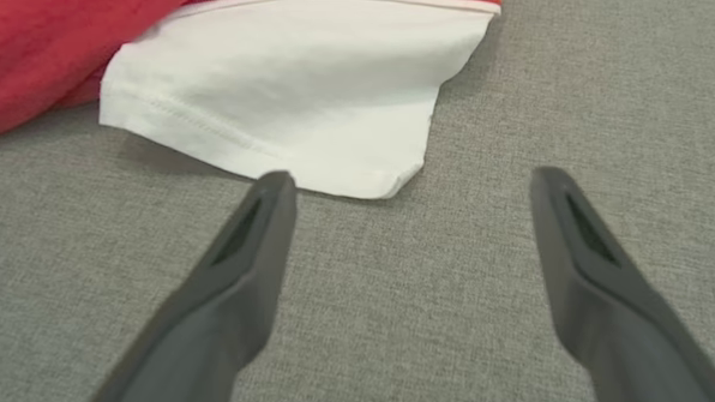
* **depth gap the spot at pixel (702, 7) vs the spot at pixel (424, 253):** 9.7 centimeters.
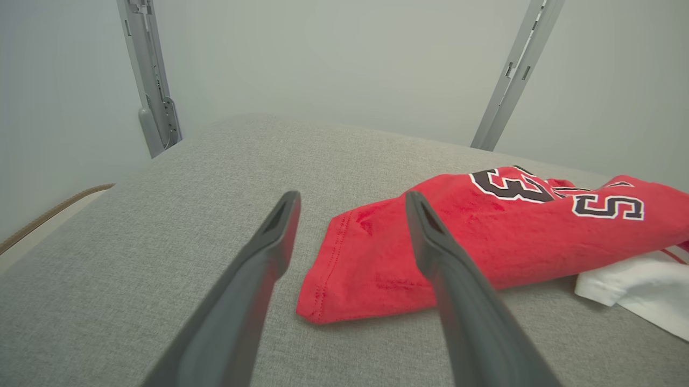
* **depth gap the spot at pixel (485, 51) vs the spot at pixel (455, 184):** 41.9 centimeters.
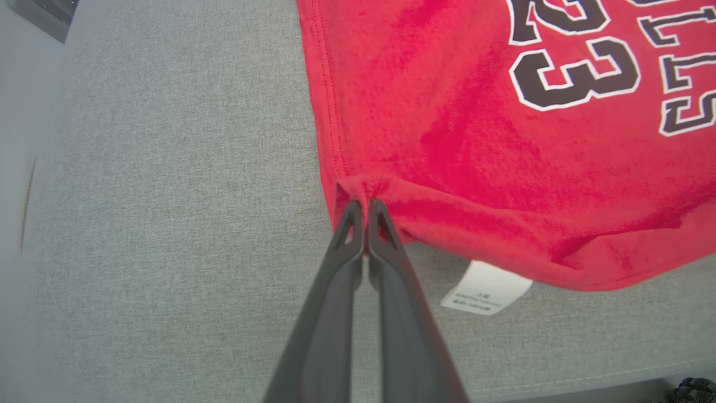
* **depth gap the spot at pixel (130, 88) vs the spot at pixel (394, 100):** 3.3 centimeters.
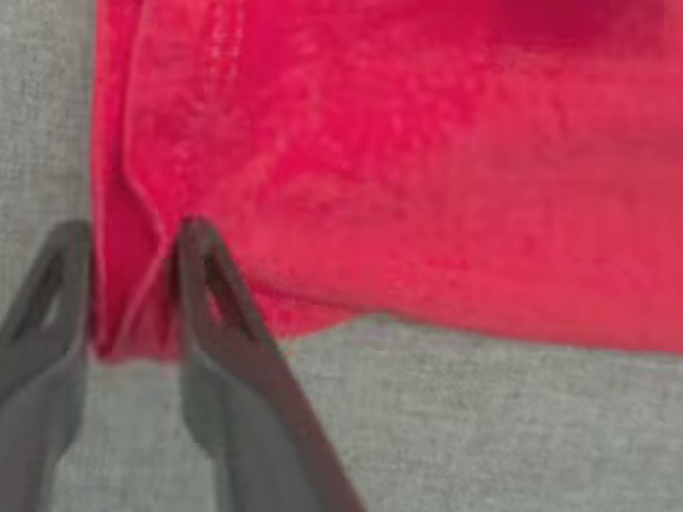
* **depth gap the spot at pixel (640, 357) vs the spot at pixel (417, 10):** 2.3 centimeters.
